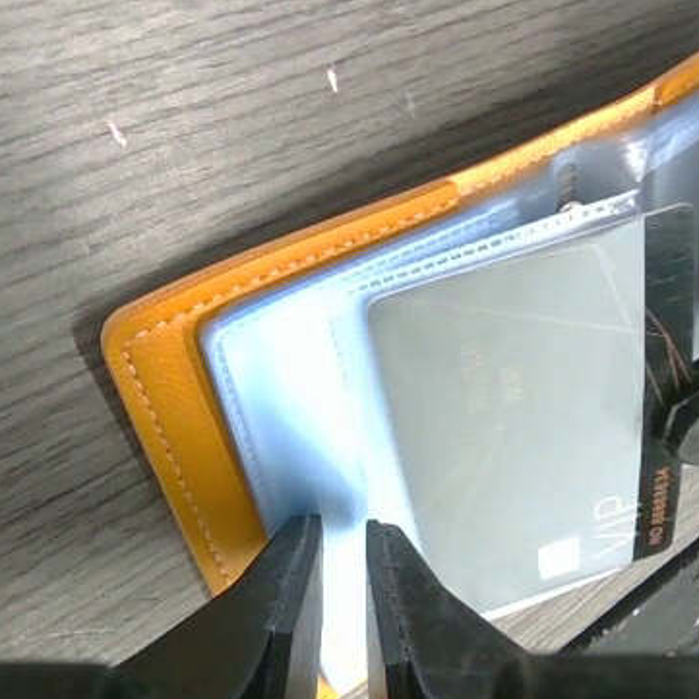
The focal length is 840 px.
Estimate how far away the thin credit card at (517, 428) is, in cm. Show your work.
Physical size ≈ 5.4 cm
Endpoints: (400, 462), (685, 380)
Size in the image = √((685 − 400)² + (462 − 380)²) = 297 px
Depth = focal length × physical size ÷ size in the image = 840 × 5.4 ÷ 297 = 15.3 cm
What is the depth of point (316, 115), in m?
0.124
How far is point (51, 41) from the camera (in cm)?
9.9
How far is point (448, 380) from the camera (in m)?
0.143
